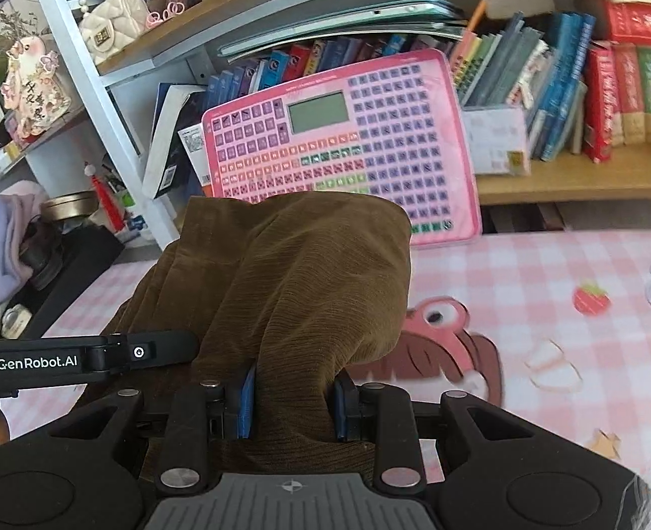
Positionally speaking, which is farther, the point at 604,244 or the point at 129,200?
the point at 129,200

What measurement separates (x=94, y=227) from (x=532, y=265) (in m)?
0.753

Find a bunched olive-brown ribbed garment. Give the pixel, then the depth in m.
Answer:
(302,276), 0.136 m

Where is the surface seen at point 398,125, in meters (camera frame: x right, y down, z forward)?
(0.079, -0.149, 0.378)

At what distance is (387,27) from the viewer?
326 millimetres

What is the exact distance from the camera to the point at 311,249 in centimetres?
14.3

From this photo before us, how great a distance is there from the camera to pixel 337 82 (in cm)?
38.8

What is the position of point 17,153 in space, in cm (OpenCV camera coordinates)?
(-74.2, -28.5, 66.0)

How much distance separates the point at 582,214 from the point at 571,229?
37 mm

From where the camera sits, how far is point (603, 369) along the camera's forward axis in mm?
209

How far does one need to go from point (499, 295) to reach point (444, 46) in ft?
0.927

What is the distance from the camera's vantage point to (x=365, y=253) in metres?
0.149

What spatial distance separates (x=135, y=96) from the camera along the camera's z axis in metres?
0.512

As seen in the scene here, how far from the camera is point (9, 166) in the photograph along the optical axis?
0.692 metres

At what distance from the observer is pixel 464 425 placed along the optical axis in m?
0.073

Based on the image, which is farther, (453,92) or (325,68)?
(325,68)

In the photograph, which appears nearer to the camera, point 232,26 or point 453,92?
point 453,92

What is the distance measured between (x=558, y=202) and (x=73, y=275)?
0.770 meters
